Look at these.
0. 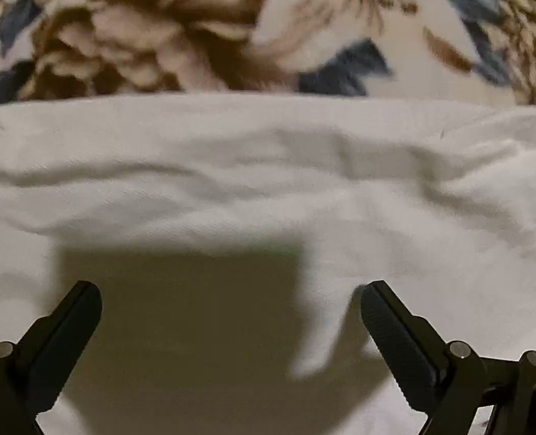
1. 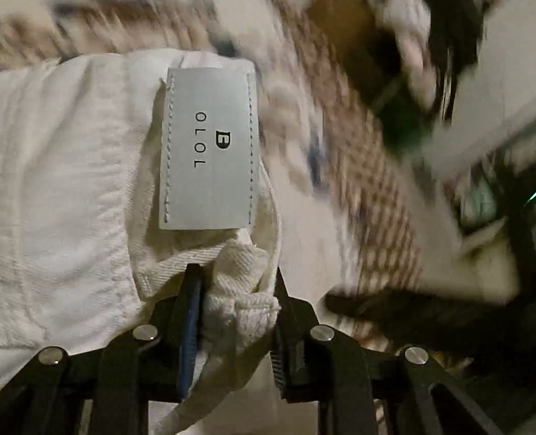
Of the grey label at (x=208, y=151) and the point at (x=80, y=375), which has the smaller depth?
The point at (x=80, y=375)
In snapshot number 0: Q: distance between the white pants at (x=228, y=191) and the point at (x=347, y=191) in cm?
About 4.7 cm
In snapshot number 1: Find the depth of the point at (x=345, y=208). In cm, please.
About 36.2 cm
